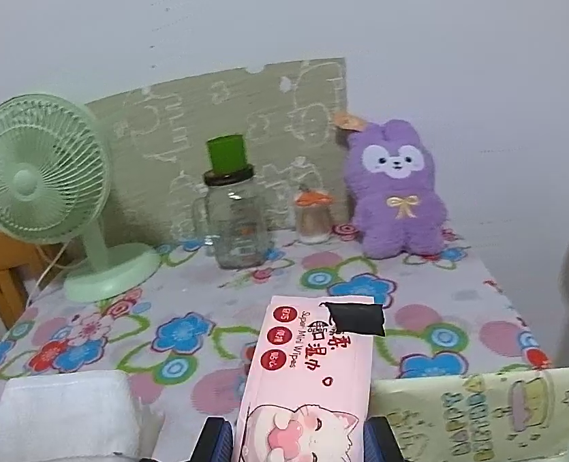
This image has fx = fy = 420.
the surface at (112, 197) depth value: 28.2 inches.
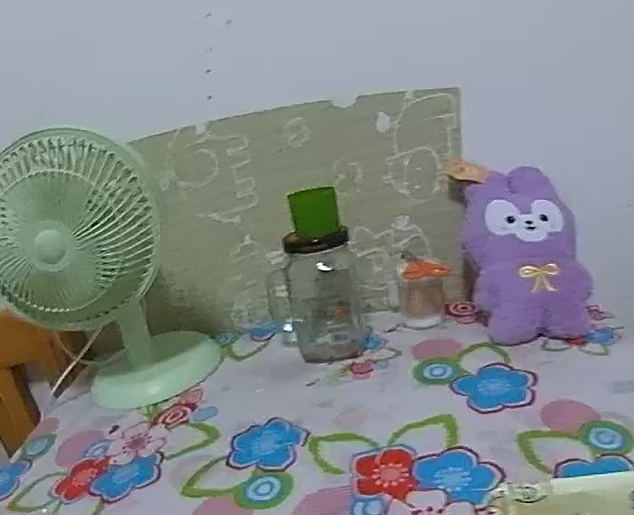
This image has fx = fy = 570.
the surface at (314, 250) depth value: 23.0 inches.
